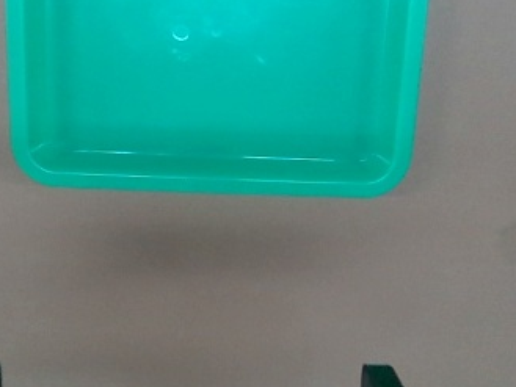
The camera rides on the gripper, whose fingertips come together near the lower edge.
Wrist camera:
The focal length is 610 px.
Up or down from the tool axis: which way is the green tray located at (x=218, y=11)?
up
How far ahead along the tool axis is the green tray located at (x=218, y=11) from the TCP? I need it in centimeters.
35.6 centimeters
